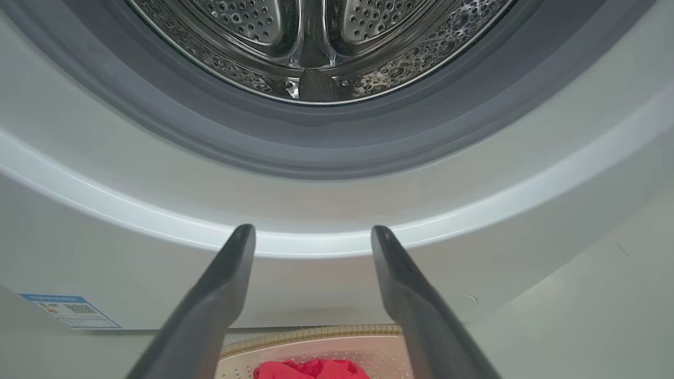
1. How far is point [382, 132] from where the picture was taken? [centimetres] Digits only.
19.1
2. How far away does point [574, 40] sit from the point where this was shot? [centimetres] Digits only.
14.6
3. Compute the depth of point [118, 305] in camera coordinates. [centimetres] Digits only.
31.3
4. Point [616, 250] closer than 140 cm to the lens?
yes
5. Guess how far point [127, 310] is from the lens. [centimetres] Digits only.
32.4
